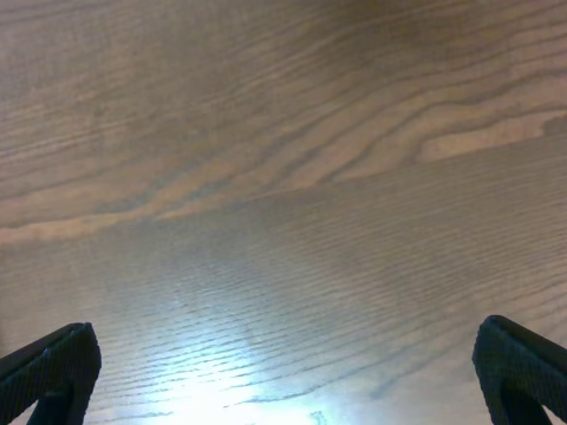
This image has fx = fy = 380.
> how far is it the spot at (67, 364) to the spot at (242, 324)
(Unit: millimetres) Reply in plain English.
The spot at (67, 364) and the spot at (242, 324) are 241 millimetres apart.
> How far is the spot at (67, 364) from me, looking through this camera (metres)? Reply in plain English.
The estimated depth of the spot at (67, 364) from the camera is 0.084 metres.
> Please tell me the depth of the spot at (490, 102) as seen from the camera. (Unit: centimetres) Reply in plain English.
The range from the camera to the spot at (490, 102) is 30.3 centimetres.
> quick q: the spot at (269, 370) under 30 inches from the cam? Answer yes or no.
yes
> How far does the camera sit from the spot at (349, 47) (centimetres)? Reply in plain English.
The spot at (349, 47) is at a depth of 31.0 centimetres.
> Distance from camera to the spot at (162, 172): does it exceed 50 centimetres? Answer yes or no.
no
